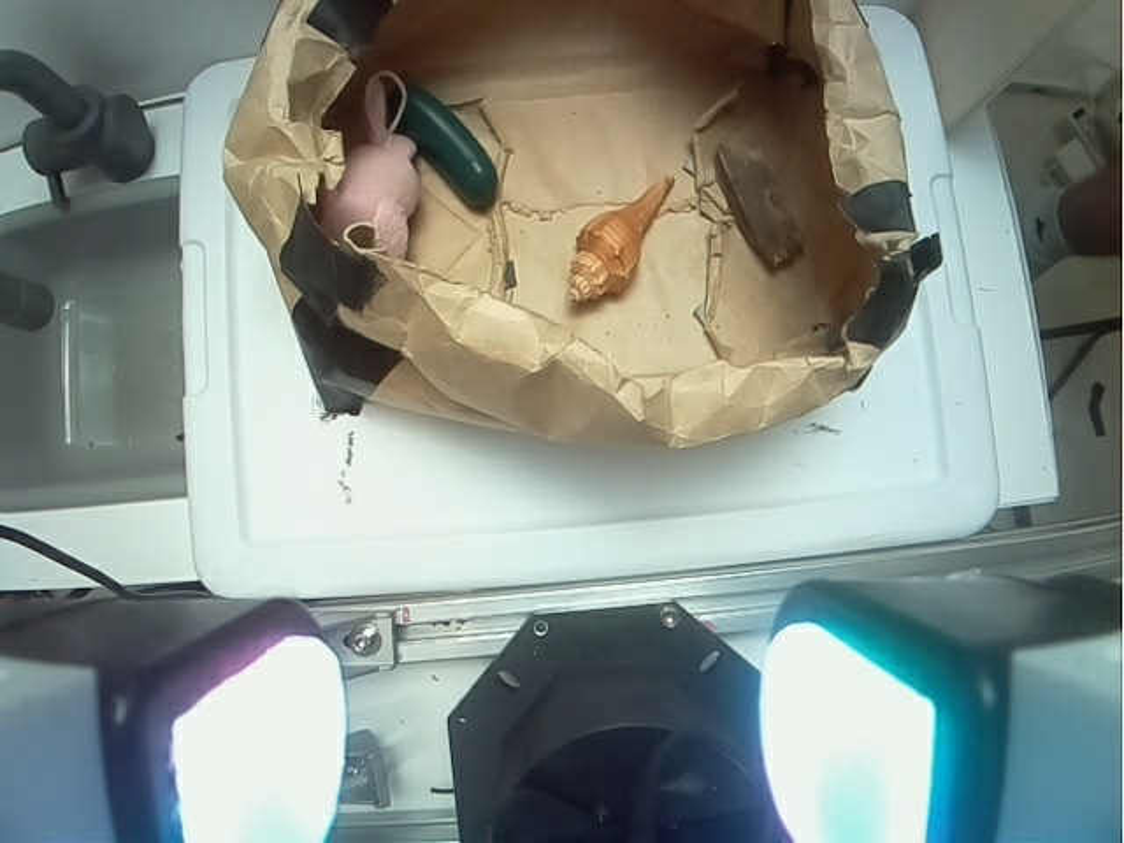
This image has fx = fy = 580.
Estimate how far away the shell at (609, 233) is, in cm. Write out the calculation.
Physical size ≈ 2.8 cm
Edge pixels: (587, 224), (640, 247)
Size in the image = √((640 − 587)² + (247 − 224)²) = 58 px
Distance = focal length × physical size ÷ size in the image = 580 × 2.8 ÷ 58 = 28.0 cm
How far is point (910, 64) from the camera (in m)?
0.29
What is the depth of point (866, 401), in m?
0.28
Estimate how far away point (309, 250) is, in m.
0.18
